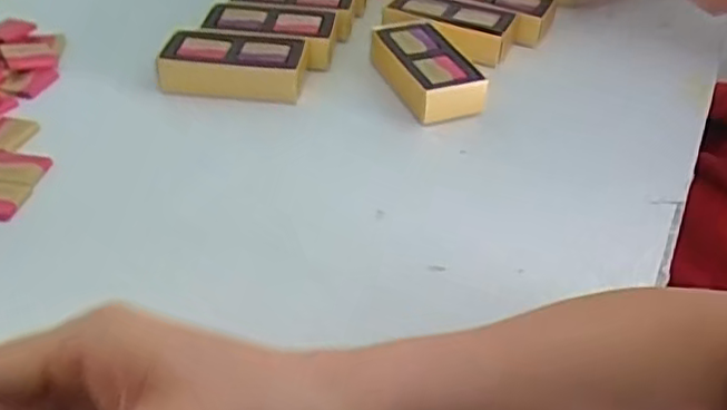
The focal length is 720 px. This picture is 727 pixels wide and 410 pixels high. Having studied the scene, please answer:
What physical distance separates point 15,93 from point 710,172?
68.3 centimetres

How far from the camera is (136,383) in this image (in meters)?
0.209

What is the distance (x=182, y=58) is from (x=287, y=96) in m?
0.088

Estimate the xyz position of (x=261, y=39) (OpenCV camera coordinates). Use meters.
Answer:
(-0.084, -0.136, 0.589)

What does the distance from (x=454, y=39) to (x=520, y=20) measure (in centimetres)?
7.8

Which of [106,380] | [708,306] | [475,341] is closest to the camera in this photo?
[106,380]

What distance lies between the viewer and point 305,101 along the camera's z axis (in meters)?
0.570

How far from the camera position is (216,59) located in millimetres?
567

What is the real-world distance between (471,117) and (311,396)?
0.385m

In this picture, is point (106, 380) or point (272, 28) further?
point (272, 28)

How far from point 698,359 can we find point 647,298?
39mm

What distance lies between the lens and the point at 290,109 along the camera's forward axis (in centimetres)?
57.2

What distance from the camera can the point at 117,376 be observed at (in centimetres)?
21.0

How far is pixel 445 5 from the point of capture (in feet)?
2.154

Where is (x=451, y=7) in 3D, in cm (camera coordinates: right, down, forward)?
(8.0, -18.0, 65.2)

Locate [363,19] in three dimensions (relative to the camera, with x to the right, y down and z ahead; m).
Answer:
(0.000, -0.179, 0.691)

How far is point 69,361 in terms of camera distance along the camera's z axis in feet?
0.700

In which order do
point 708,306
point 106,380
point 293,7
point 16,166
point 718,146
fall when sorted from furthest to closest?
1. point 718,146
2. point 293,7
3. point 16,166
4. point 708,306
5. point 106,380

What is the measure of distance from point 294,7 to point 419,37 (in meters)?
0.117

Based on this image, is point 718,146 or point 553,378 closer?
point 553,378

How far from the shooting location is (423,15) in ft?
2.086

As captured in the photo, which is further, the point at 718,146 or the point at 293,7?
the point at 718,146

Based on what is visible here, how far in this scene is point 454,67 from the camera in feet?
1.851
